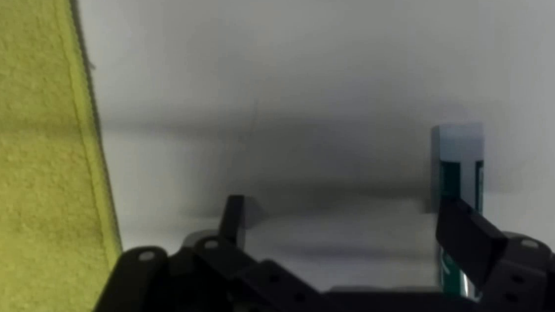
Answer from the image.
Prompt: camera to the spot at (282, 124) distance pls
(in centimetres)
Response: 16.6 cm.

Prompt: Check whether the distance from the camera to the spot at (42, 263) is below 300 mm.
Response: Yes.

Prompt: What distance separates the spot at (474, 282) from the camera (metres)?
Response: 0.133 m.

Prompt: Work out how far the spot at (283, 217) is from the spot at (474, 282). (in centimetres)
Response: 8.1 cm.

